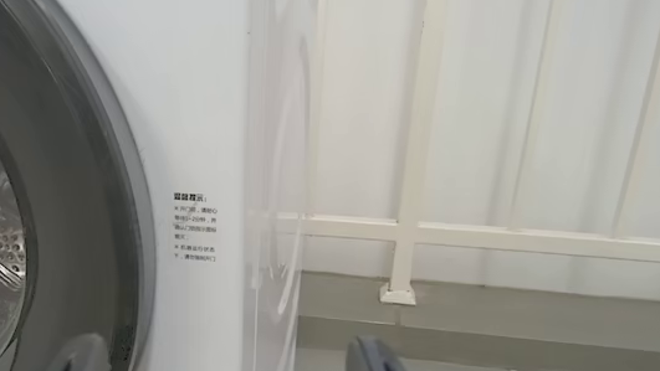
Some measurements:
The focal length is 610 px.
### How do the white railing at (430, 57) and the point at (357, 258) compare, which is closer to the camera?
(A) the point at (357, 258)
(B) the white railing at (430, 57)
(B) the white railing at (430, 57)

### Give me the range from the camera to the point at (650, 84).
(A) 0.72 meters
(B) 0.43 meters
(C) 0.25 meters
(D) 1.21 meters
(D) 1.21 meters

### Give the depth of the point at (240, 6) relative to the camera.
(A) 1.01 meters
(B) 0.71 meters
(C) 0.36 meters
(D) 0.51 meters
(C) 0.36 meters

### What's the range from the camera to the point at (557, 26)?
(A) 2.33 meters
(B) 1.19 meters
(B) 1.19 meters

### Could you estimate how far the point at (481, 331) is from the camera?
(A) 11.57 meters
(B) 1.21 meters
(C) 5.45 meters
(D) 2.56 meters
(B) 1.21 meters

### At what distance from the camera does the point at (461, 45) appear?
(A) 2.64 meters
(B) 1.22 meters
(B) 1.22 meters

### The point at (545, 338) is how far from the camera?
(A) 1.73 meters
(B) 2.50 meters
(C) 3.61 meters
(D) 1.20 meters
(D) 1.20 meters

